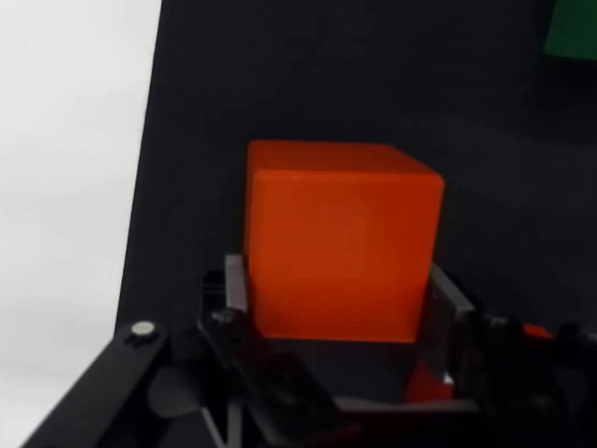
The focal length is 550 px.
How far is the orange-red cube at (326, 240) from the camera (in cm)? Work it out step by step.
Real span ≈ 5.3 cm
Edge pixels: (245, 237), (434, 246)
Apparent span = √((434 - 245)² + (246 - 237)²) = 189 px
Depth = focal length × real span / apparent span = 550 × 5.3 / 189 = 15.4 cm
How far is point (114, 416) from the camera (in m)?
0.097
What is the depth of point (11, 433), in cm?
30.2
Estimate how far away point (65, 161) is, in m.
0.240
